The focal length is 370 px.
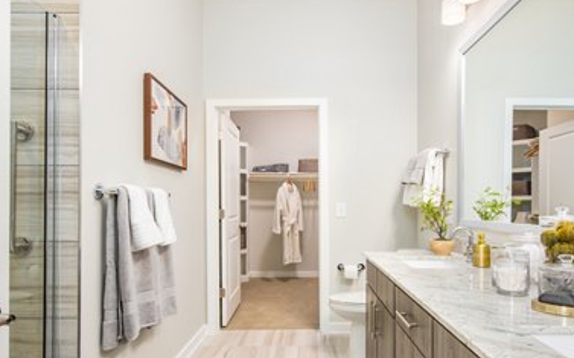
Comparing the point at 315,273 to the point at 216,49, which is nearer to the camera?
the point at 216,49

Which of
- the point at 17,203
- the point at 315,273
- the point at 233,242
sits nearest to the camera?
the point at 17,203

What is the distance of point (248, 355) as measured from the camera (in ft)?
8.54

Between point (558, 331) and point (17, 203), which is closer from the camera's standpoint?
point (558, 331)

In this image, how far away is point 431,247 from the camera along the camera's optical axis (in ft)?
7.39

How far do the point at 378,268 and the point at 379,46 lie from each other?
6.95ft

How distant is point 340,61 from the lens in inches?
127

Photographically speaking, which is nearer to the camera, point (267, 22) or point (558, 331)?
point (558, 331)

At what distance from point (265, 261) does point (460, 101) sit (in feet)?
13.0

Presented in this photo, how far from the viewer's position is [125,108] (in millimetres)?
1856

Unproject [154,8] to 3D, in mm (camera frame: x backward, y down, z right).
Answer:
(-2280, -951, -739)

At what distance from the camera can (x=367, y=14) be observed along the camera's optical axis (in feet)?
10.6

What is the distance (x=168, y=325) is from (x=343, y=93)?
224 centimetres

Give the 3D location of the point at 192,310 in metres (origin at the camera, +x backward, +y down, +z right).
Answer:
(-2.75, 1.00, -0.70)

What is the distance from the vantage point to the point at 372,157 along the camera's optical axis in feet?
10.3

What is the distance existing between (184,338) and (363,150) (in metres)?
2.03

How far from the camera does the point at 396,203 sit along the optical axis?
309 cm

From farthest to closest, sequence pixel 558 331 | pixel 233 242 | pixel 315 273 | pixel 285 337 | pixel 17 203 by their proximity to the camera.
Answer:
pixel 315 273 > pixel 233 242 > pixel 285 337 > pixel 17 203 > pixel 558 331

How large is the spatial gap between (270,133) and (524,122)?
437 cm

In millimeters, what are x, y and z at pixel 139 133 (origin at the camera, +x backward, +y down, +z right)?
(-1986, -220, -745)

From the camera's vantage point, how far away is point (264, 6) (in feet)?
10.8

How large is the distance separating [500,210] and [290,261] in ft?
12.1

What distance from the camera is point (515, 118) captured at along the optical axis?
5.27 ft
